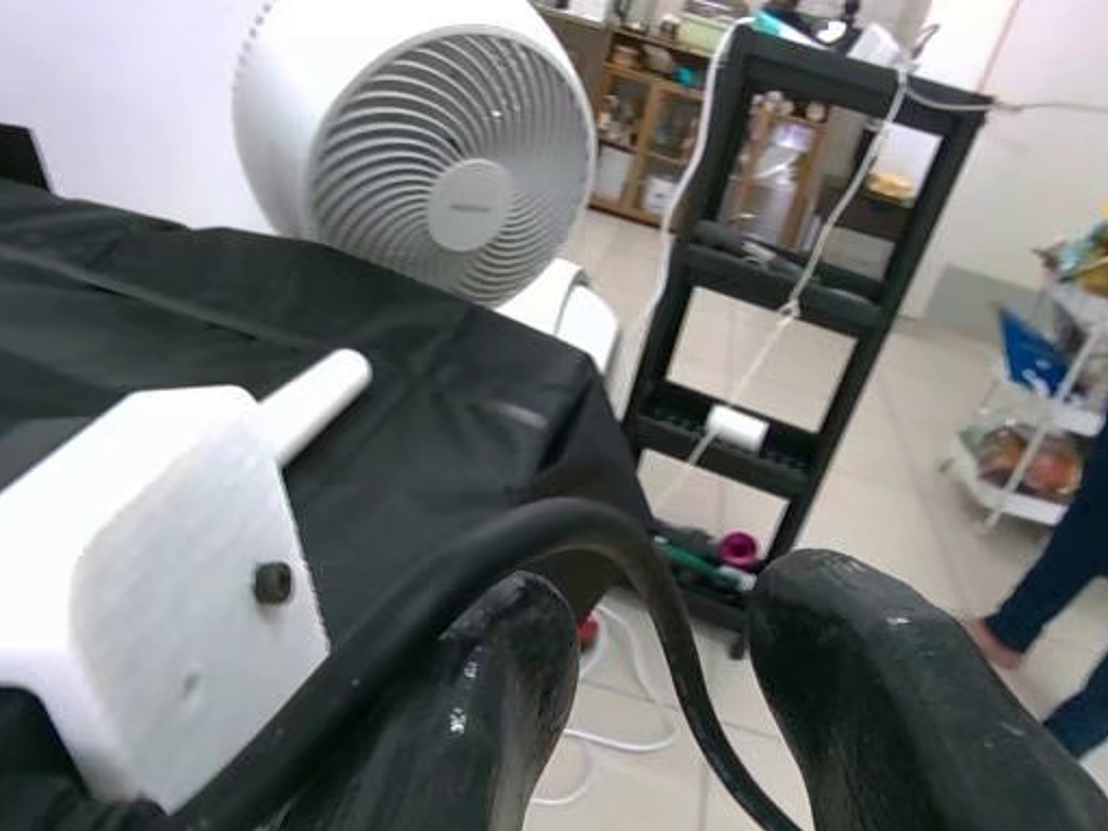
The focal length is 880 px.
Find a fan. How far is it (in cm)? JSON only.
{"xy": [428, 142], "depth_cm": 66.0}
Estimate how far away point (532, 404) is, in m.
0.567
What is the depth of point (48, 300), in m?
0.512
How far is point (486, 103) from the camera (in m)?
0.661
